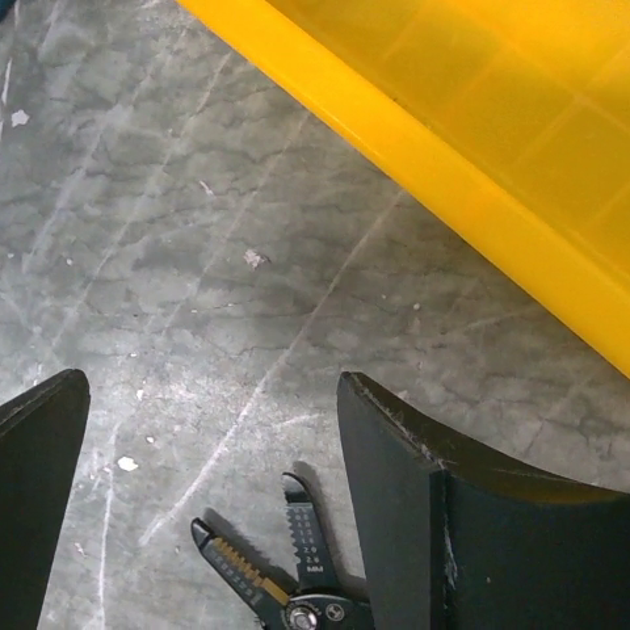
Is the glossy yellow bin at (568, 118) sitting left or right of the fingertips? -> right
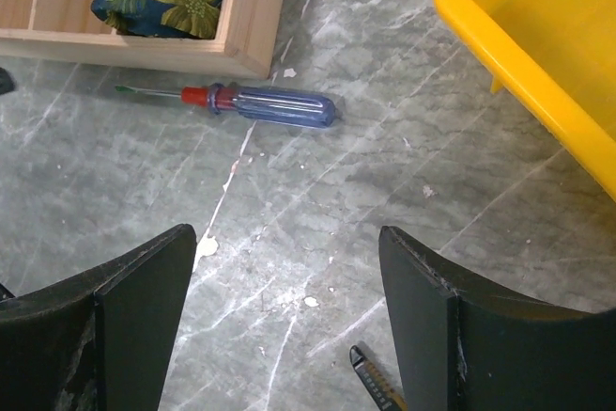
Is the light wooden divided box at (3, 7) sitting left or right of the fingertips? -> left
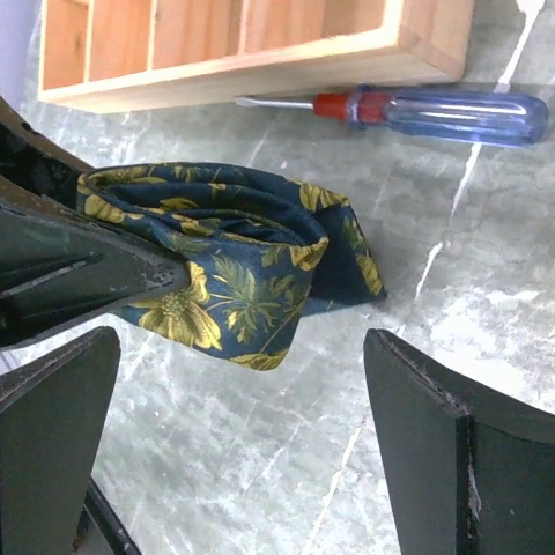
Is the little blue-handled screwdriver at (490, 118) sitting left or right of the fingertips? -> right
